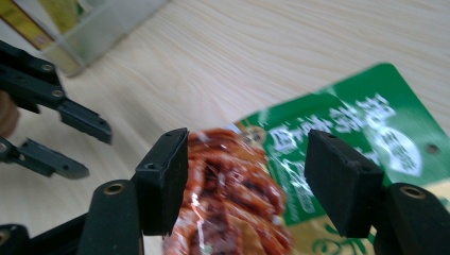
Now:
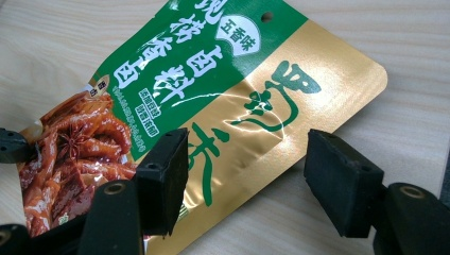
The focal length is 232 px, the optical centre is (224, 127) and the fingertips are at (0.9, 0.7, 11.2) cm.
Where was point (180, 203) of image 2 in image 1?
out of view
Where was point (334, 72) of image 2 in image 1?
out of view
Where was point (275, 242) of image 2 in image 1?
out of view
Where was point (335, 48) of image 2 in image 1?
out of view
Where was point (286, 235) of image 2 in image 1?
out of view
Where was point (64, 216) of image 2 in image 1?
[207, 246]
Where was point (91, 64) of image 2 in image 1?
[237, 105]
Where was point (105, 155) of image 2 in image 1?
[257, 208]
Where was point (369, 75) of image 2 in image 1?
out of view
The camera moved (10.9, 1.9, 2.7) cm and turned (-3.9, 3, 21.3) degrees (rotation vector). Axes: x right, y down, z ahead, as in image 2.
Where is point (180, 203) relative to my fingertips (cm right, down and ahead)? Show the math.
Match in image 1: out of view, so can't triangulate
Depth ≈ 8.9 cm
Right of the camera = (x - centre x) * depth / focal length = (180 - 224) * 8.9 / 232 = -1.7 cm
Down from the camera = (y - centre y) * depth / focal length = (203 - 127) * 8.9 / 232 = 2.9 cm
Offset = (right, down, depth) - fingertips = (-1.7, 2.9, 8.9) - (0.9, 0.7, 11.2) = (-2.6, 2.2, -2.3) cm
Would the fingertips close on that exact spot? maybe
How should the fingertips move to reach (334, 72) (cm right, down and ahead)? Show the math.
Match in image 1: out of view, so can't triangulate
Depth ≈ 12.1 cm
Right of the camera = (x - centre x) * depth / focal length = (334 - 224) * 12.1 / 232 = 5.7 cm
Down from the camera = (y - centre y) * depth / focal length = (72 - 127) * 12.1 / 232 = -2.9 cm
Offset = (right, down, depth) - fingertips = (5.7, -2.9, 12.1) - (0.9, 0.7, 11.2) = (4.8, -3.6, 0.9) cm
Would the fingertips close on that exact spot? no
